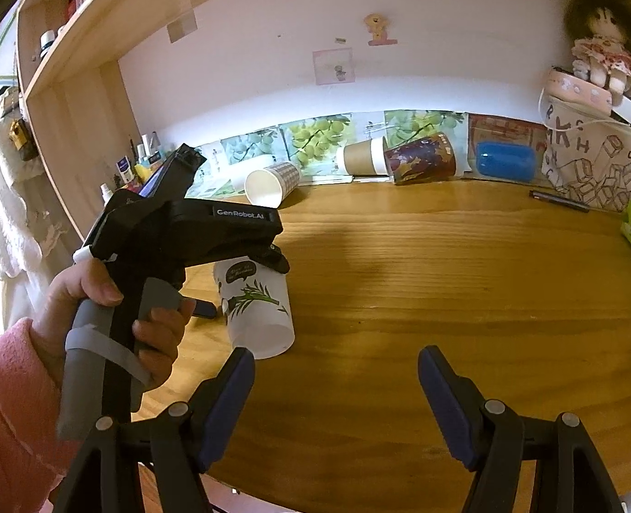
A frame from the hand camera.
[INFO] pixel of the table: (424, 296)
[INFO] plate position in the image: not in frame
